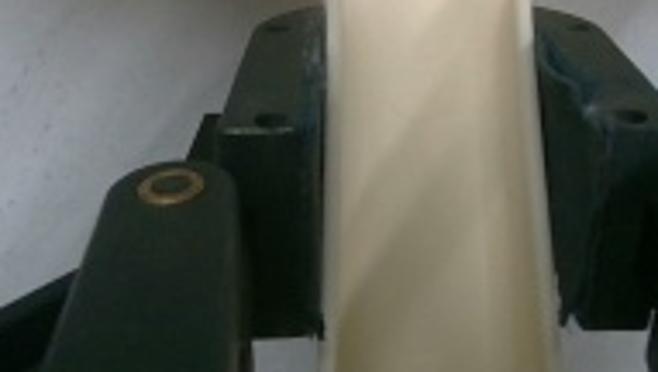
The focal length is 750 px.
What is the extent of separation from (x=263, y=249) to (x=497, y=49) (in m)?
0.043

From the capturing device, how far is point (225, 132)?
7.4 cm

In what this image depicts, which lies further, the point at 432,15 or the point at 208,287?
the point at 432,15

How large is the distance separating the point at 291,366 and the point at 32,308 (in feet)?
0.175

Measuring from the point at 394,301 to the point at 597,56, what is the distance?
0.126 feet

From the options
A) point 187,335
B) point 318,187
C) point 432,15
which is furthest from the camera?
point 432,15

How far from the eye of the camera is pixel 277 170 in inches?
2.92

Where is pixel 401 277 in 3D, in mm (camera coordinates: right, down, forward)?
(9, 11, 95)

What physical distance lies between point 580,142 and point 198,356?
1.72 inches

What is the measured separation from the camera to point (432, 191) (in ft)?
0.320

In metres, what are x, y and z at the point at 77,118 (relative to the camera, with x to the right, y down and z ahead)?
(-0.041, -0.011, 0.124)

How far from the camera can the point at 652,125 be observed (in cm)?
6.9

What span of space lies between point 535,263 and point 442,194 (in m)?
0.016

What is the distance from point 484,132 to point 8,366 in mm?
61

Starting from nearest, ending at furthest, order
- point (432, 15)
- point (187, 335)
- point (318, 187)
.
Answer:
1. point (187, 335)
2. point (318, 187)
3. point (432, 15)

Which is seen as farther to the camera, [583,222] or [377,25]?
[377,25]

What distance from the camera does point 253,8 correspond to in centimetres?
11.9

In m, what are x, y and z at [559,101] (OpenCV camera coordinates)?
(0.026, -0.009, 0.081)

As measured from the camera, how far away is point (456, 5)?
0.102 m

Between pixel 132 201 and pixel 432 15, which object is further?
pixel 432 15

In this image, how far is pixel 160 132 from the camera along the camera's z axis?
122 millimetres

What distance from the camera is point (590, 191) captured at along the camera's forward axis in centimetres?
7.3

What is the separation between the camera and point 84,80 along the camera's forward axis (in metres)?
0.124
